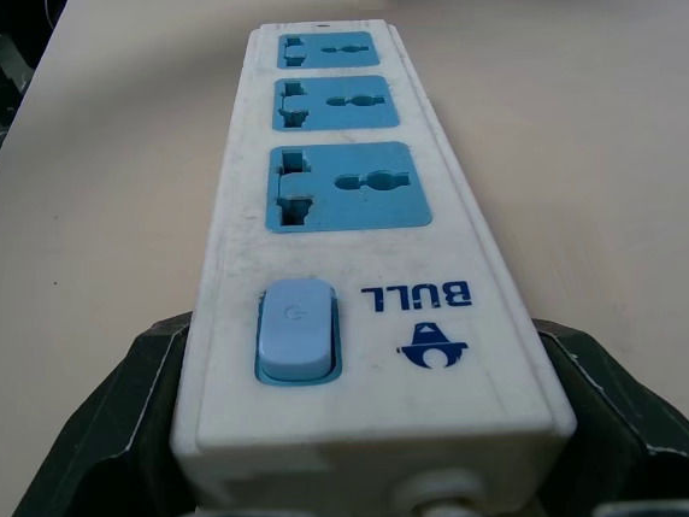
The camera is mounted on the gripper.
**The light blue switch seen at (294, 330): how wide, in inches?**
0.4 inches

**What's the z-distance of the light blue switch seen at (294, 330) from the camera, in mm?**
67 millimetres

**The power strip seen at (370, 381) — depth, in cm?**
6.4 centimetres

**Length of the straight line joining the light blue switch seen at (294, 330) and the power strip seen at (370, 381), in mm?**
13 millimetres

